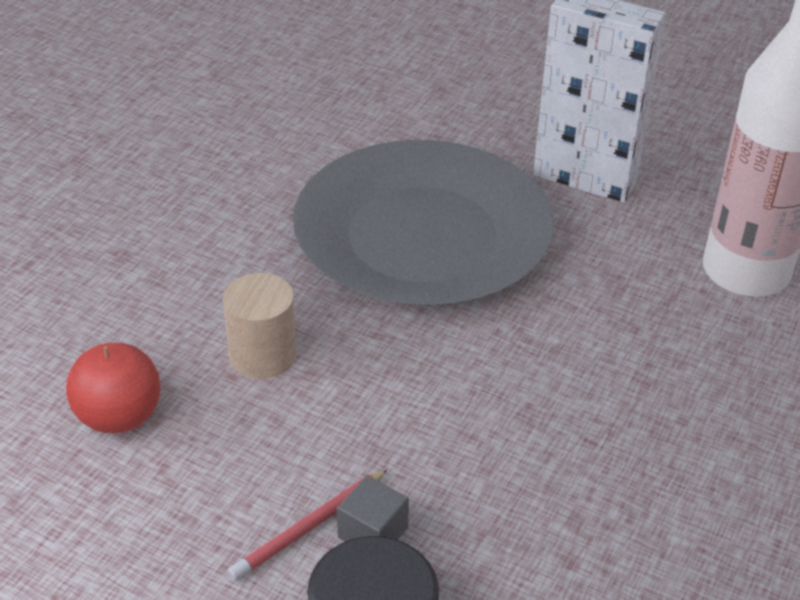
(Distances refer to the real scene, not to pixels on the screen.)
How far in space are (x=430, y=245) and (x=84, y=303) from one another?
29.9cm

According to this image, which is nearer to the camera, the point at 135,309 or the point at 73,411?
the point at 73,411

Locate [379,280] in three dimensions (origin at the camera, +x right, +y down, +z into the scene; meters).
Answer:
(-0.017, -0.016, 1.067)

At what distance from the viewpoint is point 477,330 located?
3.401 feet

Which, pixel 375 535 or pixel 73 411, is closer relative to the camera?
pixel 375 535

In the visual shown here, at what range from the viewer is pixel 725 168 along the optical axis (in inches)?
40.55

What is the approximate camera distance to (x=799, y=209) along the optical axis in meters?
1.013

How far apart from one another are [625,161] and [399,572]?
18.84 inches

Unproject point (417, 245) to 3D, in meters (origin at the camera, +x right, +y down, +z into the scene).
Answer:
(0.015, -0.048, 1.108)

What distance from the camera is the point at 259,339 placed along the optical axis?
96.4 cm

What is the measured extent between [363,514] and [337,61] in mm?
623

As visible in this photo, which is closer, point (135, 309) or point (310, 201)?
point (135, 309)

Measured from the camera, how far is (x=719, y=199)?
104.8 cm

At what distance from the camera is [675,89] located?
4.273ft

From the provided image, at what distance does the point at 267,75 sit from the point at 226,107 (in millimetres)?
70

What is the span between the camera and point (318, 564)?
0.826 m

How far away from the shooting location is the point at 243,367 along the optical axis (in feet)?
3.245
